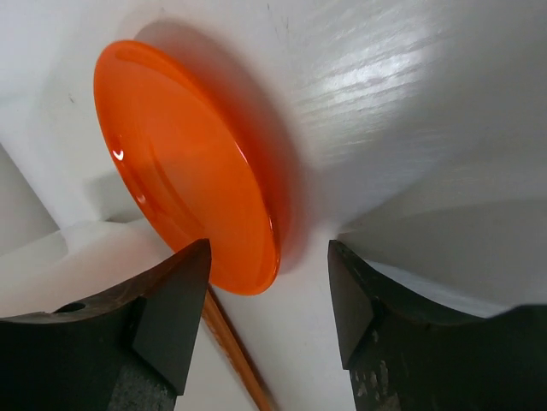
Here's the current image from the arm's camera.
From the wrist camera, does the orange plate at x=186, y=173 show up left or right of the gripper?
left
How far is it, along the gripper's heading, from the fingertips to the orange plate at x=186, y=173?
5.4 cm
